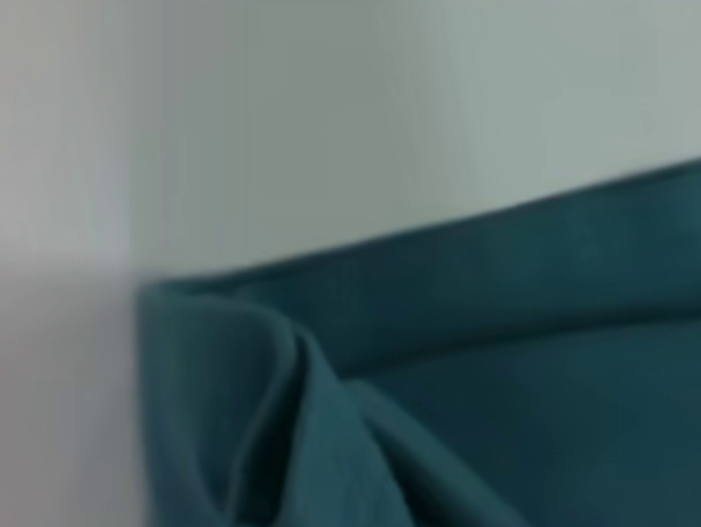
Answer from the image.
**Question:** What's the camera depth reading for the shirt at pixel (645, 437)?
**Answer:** about 36.7 centimeters

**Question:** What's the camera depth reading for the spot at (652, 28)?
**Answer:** about 41.8 centimeters

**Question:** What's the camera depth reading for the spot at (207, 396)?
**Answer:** about 29.1 centimeters

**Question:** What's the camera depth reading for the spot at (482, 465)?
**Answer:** about 33.3 centimeters

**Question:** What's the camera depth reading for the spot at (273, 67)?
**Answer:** about 33.1 centimeters

